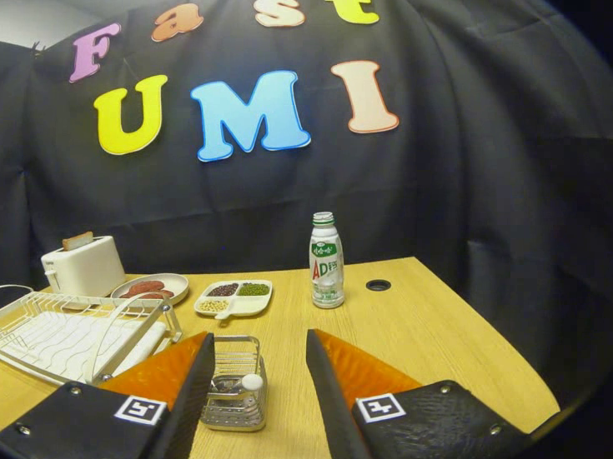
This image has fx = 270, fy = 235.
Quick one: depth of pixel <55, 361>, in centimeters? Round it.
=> Pixel <55, 361> sits about 25 cm away.
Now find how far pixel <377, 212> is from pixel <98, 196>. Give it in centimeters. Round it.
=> Straight line: 90 cm.
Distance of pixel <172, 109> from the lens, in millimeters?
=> I'd say 702 mm.
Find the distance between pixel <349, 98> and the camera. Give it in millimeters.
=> 735 mm or so.
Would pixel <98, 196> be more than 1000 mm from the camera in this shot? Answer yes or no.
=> no
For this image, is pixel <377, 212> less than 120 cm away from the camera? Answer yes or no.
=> yes
